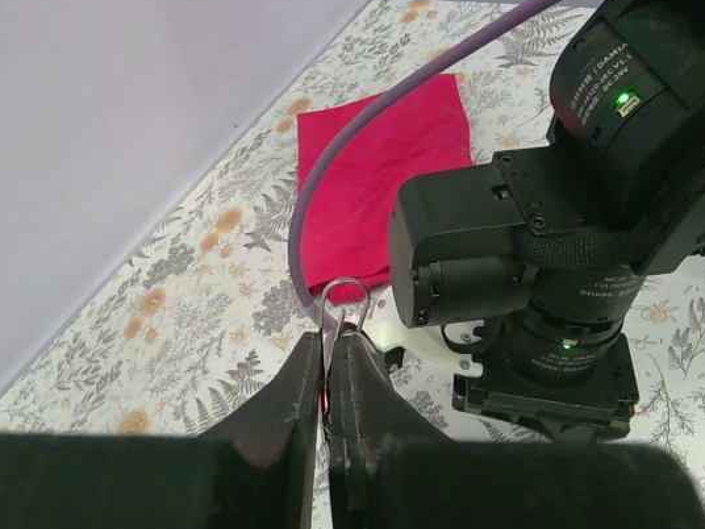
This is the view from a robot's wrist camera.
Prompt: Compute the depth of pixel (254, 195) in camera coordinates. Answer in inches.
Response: 27.3 inches.

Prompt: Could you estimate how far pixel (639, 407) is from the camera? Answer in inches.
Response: 14.8 inches.

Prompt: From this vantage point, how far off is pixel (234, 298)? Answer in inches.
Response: 23.5 inches.

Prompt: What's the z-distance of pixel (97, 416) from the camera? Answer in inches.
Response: 22.6 inches.

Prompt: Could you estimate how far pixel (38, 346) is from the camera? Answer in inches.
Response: 27.1 inches.

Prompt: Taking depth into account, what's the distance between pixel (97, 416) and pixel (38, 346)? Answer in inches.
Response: 7.6 inches.

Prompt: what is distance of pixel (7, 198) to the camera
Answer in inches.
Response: 24.1 inches.

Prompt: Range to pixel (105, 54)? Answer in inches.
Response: 25.1 inches.

